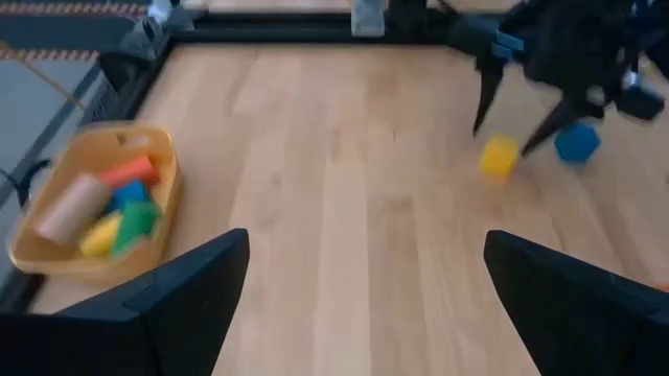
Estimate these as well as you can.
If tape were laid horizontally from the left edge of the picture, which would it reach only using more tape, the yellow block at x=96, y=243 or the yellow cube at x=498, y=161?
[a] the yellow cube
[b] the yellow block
[a] the yellow cube
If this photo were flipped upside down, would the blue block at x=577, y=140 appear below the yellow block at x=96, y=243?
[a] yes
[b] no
[a] yes
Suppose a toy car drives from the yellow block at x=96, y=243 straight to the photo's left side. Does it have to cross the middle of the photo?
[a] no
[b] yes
[a] no
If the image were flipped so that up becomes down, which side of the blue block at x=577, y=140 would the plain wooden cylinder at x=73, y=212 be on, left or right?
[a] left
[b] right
[a] left
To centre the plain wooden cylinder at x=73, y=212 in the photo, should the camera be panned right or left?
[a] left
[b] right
[a] left
